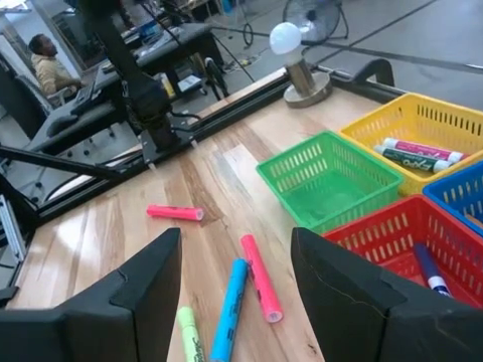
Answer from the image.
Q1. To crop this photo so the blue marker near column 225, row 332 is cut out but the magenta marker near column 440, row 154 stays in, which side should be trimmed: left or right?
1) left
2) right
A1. 1

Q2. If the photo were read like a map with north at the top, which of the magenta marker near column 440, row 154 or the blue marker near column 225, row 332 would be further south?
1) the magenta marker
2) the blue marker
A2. 2

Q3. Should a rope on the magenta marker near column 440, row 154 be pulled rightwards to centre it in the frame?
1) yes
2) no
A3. 2

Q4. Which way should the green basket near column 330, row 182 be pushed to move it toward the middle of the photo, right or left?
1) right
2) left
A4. 2

